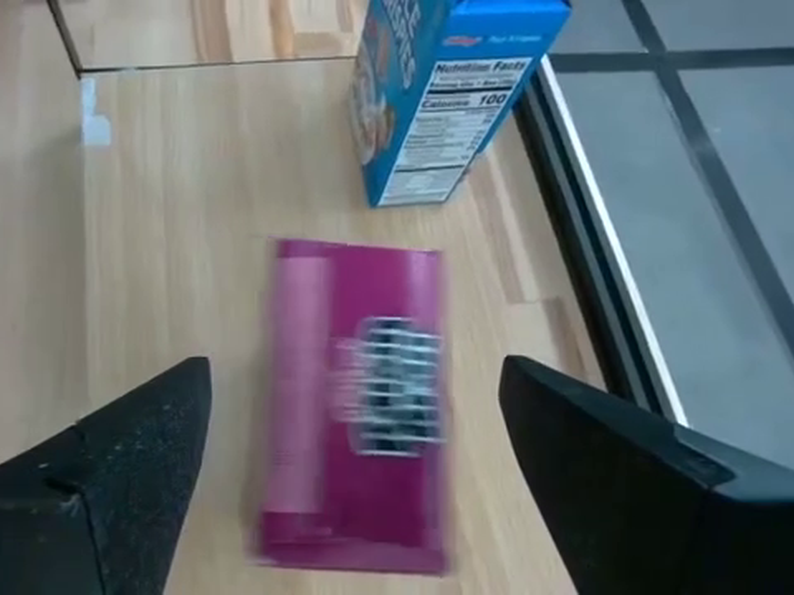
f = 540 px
- How much should the hand move in the plane perpendicular to the gripper's axis to point right at the blue cereal box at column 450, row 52? Answer in meters. Digits only. Use signs: + is right and down.
= (0.033, -0.068)
- How far in front of the tool tip does the blue cereal box sit along the gripper's axis, ignoring sideways offset? Answer in meters. Digits only.
= 0.101
